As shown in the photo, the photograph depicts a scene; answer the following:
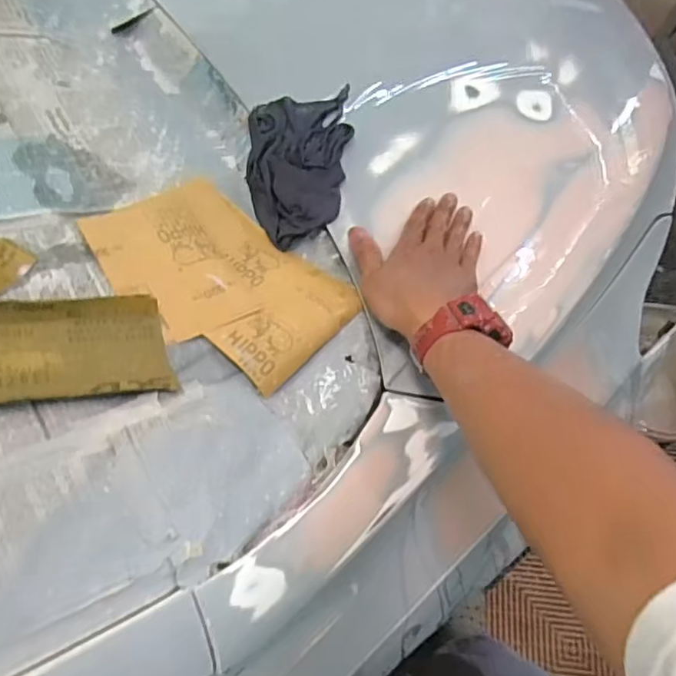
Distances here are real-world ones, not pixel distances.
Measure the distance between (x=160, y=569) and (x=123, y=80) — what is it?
1.741ft

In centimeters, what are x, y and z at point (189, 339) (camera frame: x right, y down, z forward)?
(-12.7, 0.1, 50.2)

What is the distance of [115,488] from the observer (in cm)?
40.4

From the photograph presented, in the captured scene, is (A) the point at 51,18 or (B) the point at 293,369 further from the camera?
(A) the point at 51,18

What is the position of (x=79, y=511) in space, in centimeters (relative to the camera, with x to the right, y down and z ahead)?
(-17.0, 11.4, 38.5)

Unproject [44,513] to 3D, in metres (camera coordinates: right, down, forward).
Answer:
(-0.186, 0.112, 0.373)

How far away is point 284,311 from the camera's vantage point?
1.772 feet

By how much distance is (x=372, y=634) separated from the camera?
544 millimetres

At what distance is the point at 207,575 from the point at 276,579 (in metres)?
0.050

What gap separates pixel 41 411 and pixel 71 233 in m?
0.172

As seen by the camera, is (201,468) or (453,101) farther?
(453,101)

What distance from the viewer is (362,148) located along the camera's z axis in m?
0.637

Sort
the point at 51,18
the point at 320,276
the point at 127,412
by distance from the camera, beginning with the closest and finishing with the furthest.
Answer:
the point at 127,412 < the point at 320,276 < the point at 51,18

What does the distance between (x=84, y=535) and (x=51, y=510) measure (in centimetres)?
2.6

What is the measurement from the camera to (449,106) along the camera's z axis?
2.304ft

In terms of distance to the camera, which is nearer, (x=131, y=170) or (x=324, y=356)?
(x=324, y=356)

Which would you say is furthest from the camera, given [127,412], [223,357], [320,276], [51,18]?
[51,18]

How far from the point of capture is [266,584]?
0.420 metres

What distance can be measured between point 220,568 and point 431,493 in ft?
0.674

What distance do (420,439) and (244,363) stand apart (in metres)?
0.165

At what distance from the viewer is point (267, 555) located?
42.4 cm

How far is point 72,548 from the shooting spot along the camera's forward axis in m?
0.372

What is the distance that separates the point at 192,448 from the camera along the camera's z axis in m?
0.447
